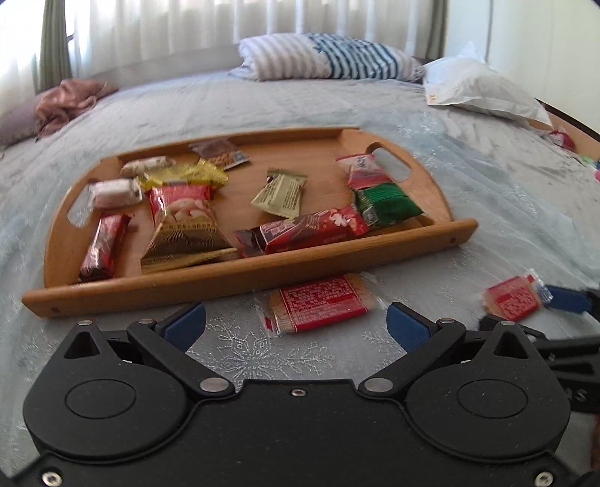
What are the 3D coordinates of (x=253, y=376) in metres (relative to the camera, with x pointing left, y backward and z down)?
(0.025, -0.136, 0.075)

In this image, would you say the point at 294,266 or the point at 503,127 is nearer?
the point at 294,266

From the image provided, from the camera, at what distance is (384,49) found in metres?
1.141

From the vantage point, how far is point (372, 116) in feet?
1.450

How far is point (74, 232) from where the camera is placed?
190mm

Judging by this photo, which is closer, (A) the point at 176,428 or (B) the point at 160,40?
(A) the point at 176,428

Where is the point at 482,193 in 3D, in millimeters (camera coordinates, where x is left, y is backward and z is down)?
(-225, -290, -53)

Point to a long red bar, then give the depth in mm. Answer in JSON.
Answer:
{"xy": [300, 230], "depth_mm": 199}

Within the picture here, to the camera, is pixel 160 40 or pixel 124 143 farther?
pixel 160 40

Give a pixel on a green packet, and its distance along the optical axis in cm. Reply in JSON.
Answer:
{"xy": [386, 204], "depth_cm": 22.1}

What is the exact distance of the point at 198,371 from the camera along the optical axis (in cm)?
6.5

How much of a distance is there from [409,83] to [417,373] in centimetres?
139.5

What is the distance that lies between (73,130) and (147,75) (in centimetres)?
88.4

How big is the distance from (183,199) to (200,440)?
0.577 ft

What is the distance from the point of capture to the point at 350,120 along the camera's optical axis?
44.2 cm

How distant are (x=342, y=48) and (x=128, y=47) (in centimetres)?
114.3

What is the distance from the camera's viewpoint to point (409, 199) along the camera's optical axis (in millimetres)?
225

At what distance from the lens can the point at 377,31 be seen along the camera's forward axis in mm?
1326

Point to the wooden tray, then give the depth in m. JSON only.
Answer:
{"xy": [240, 279], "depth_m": 0.167}

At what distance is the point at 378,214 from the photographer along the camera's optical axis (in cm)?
22.1

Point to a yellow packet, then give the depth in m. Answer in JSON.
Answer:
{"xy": [184, 176], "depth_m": 0.256}
